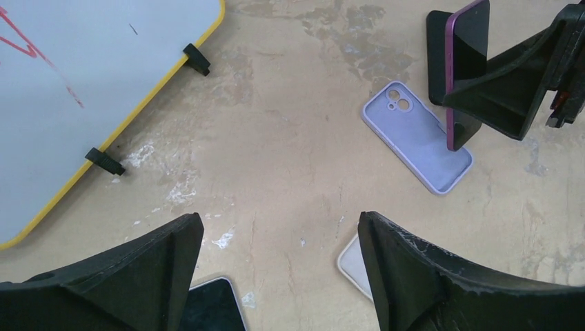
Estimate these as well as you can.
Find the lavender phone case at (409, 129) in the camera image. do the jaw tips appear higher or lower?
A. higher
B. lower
B
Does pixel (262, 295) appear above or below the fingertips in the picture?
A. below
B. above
A
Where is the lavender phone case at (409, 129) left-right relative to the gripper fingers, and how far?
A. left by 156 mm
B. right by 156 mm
B
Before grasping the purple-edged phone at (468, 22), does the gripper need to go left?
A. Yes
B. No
B
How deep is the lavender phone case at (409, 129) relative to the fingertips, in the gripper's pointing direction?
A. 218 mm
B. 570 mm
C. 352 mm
A
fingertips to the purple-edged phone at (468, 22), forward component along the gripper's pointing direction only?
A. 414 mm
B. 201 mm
B
